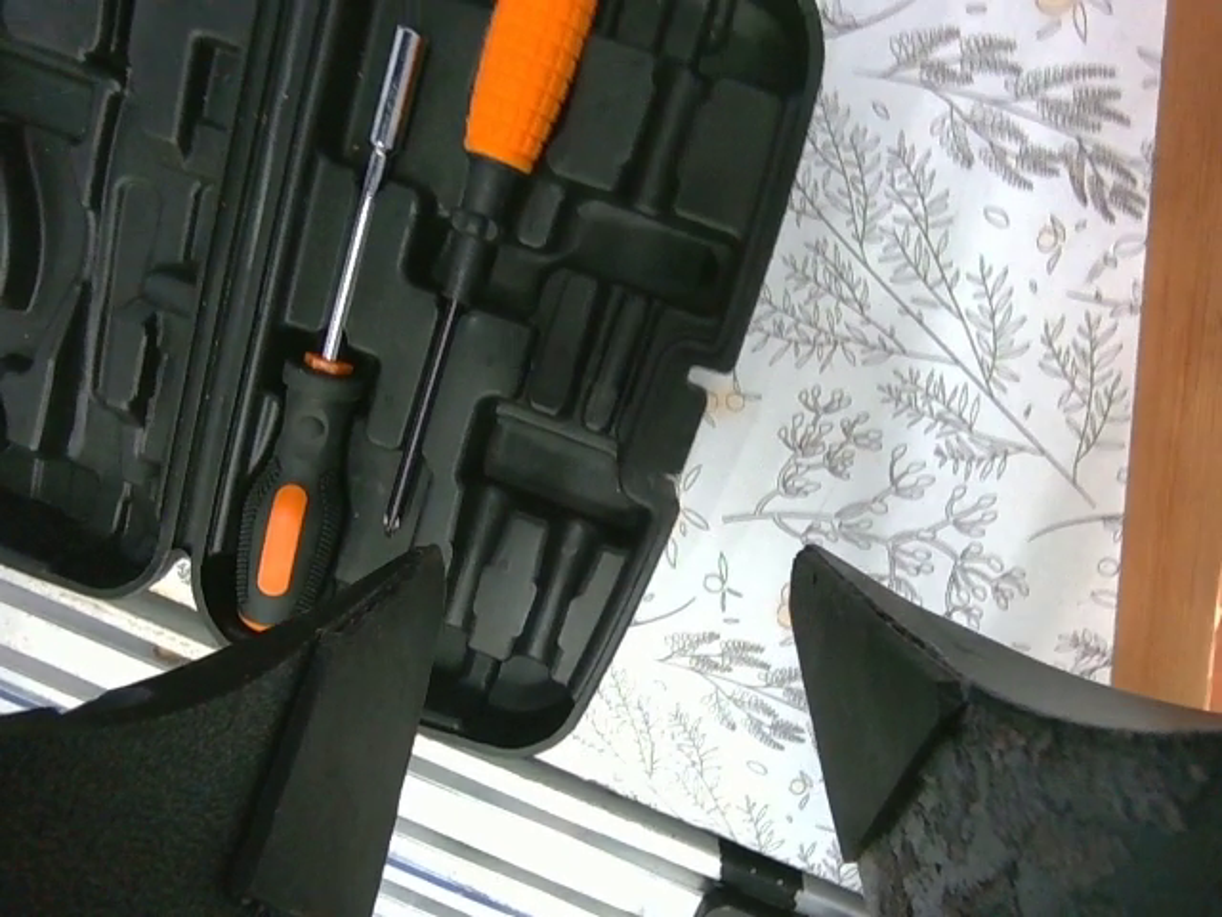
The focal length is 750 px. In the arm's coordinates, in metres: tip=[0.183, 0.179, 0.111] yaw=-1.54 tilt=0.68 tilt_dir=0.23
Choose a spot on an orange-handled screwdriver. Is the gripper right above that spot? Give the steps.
Orange-handled screwdriver: pixel (537, 37)
Where the gripper would land: (656, 477)
Error right in the picture ≈ -0.033 m
Error up in the picture ≈ 0.121 m
Picture right, in the arm's axes = (cos(yaw), sin(yaw)) = (cos(-1.54), sin(-1.54)) = (0.031, -1.000)
Picture up, in the arm's axes = (-sin(yaw), cos(yaw)) = (1.000, 0.031)
Move = error right × picture right + error up × picture up = -0.033 × (0.031, -1.000) + 0.121 × (1.000, 0.031) = (0.120, 0.037) m
Goal = tip + move = (0.183, 0.179) + (0.120, 0.037) = (0.303, 0.216) m
Length of the move = √(0.120² + 0.037²) = 0.126 m
Lined up (within 0.02 m)? 0.126 ≥ 0.02, so no
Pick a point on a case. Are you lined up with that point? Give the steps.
Case: pixel (184, 148)
Where the gripper would land: (656, 477)
Error right in the picture ≈ -0.147 m
Error up in the picture ≈ 0.098 m
Picture right, in the arm's axes = (cos(yaw), sin(yaw)) = (cos(-1.54), sin(-1.54)) = (0.031, -1.000)
Picture up, in the arm's axes = (-sin(yaw), cos(yaw)) = (1.000, 0.031)
Move = error right × picture right + error up × picture up = -0.147 × (0.031, -1.000) + 0.098 × (1.000, 0.031) = (0.093, 0.150) m
Goal = tip + move = (0.183, 0.179) + (0.093, 0.150) = (0.276, 0.329) m
Length of the move = √(0.093² + 0.150²) = 0.176 m
Lined up (within 0.02 m)? 0.176 ≥ 0.02, so no
